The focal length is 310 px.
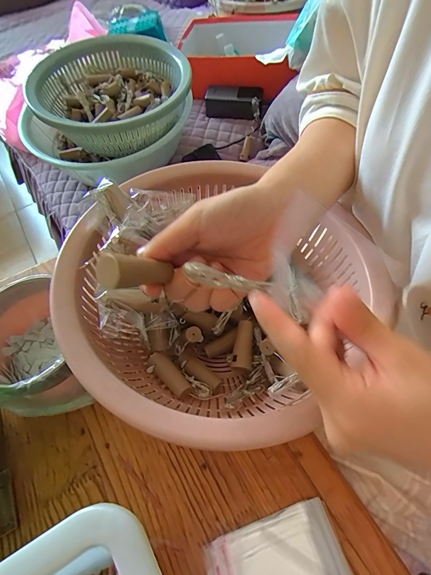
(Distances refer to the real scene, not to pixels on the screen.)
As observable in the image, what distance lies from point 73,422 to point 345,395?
290 mm

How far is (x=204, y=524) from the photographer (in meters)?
0.272

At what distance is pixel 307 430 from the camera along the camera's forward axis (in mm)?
208

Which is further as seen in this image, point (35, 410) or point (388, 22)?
point (35, 410)

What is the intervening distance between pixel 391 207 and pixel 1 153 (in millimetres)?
1754

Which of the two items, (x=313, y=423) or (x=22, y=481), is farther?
(x=22, y=481)

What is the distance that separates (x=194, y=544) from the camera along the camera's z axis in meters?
0.264

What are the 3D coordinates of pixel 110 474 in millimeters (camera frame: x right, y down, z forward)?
(-100, 177, 295)

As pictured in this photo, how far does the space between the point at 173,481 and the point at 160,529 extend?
0.036 meters

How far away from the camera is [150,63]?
0.609m

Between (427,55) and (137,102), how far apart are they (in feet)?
1.721

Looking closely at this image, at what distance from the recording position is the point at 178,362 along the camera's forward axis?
1.028 feet

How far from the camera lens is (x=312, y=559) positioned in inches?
9.82

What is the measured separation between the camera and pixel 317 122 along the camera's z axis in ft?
0.935

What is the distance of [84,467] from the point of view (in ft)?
0.982

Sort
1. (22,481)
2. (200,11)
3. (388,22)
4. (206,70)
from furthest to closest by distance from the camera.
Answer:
(200,11)
(206,70)
(22,481)
(388,22)

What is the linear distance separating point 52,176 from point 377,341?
2.374ft

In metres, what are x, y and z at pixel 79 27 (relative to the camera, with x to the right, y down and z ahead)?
(-0.269, -0.512, 0.614)

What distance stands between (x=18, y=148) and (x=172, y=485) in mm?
810

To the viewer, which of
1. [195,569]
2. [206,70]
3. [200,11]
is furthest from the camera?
[200,11]

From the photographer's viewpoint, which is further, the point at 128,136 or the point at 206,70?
the point at 206,70

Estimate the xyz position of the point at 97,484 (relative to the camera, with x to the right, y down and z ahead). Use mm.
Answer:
(-110, 185, 291)

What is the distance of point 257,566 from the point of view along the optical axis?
0.819ft
